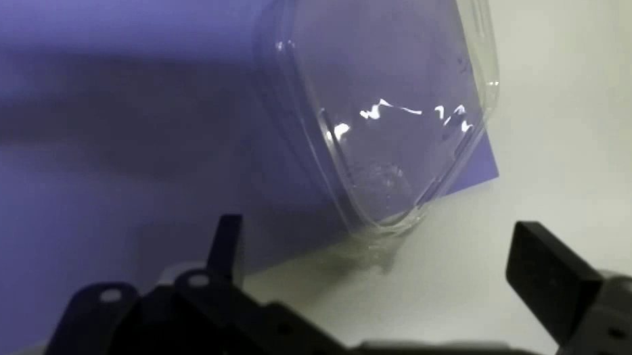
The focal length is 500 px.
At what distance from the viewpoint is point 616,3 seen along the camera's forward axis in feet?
1.741

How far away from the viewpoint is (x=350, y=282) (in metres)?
0.243

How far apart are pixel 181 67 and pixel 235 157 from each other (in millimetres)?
43

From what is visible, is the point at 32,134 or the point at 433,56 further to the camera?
the point at 433,56

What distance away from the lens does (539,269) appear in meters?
0.146

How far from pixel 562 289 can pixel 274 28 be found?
16.3 cm

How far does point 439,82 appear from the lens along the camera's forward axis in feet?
1.019

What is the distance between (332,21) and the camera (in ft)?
0.844

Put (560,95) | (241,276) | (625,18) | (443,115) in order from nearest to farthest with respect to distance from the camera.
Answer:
(241,276) → (443,115) → (560,95) → (625,18)

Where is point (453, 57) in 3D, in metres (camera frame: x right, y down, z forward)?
(0.088, -0.077, 0.324)

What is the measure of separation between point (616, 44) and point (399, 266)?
1.306 ft

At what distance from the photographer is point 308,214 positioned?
23.0cm

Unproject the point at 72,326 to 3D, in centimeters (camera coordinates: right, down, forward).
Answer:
(-4.8, 2.9, 9.5)

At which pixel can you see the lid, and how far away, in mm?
(386,69), 279 mm

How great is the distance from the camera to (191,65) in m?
0.201

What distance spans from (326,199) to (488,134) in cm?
15.4

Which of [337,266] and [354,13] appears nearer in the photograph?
[337,266]

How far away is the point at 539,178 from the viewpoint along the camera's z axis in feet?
1.235
